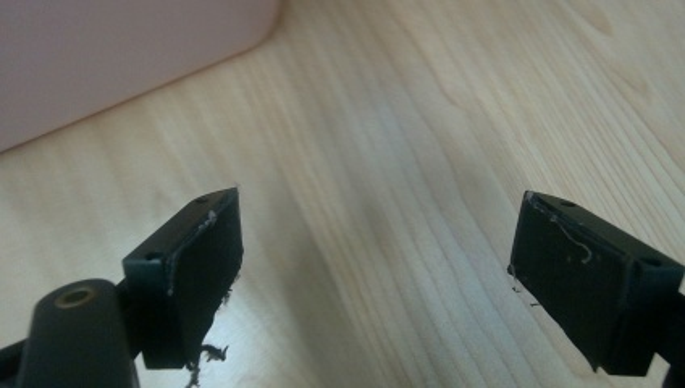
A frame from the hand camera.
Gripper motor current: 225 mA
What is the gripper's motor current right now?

225 mA

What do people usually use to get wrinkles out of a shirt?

A clothes iron

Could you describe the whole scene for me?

Two black gripper fingers reach in from the lower left and lower right over a light wooden surface. Part of a plain pinkish-grey object with a rounded corner shows at the top left. The area between the fingers is empty.

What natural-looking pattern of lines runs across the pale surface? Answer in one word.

Woodgrain

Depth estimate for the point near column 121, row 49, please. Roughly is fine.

14 cm

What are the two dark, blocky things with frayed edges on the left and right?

The gripper's fingers

